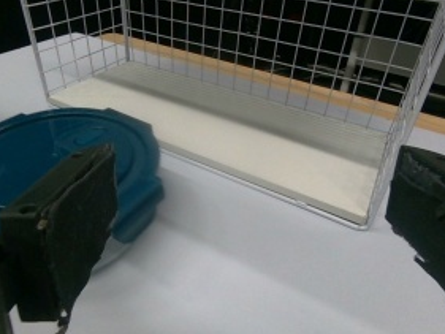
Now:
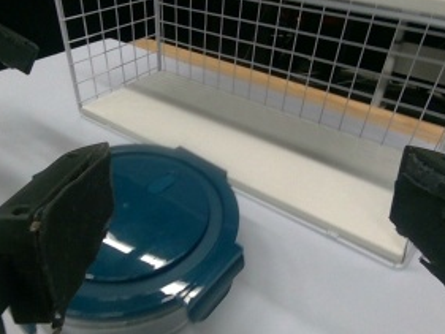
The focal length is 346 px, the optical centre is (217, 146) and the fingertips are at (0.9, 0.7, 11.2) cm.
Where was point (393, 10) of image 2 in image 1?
out of view
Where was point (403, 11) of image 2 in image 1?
out of view
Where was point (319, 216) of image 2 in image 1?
[288, 187]
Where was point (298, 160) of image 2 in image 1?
[266, 138]
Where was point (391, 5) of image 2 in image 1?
out of view
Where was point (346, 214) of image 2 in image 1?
[313, 184]
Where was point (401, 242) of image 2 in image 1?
[364, 206]
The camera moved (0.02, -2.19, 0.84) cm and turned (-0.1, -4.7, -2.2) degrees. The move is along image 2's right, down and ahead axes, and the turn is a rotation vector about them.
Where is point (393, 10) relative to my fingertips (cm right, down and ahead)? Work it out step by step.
Same point in image 1: out of view, so can't triangulate
Depth by eye ~ 20.9 cm
Right of the camera = (x - centre x) * depth / focal length = (393 - 217) * 20.9 / 346 = 10.6 cm
Down from the camera = (y - centre y) * depth / focal length = (10 - 146) * 20.9 / 346 = -8.2 cm
From the fingertips = (right, down, depth) - fingertips = (10.6, -8.2, 20.9) - (0.9, 0.7, 11.2) = (9.7, -8.9, 9.7) cm
Between the fingers? no
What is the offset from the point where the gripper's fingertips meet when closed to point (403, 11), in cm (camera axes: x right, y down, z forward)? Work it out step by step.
Same point in image 1: out of view, so can't triangulate
Depth by eye ~ 20.4 cm
Right of the camera = (x - centre x) * depth / focal length = (403 - 217) * 20.4 / 346 = 11.0 cm
Down from the camera = (y - centre y) * depth / focal length = (11 - 146) * 20.4 / 346 = -8.0 cm
From the fingertips = (right, down, depth) - fingertips = (11.0, -8.0, 20.4) - (0.9, 0.7, 11.2) = (10.1, -8.7, 9.2) cm
Between the fingers? no
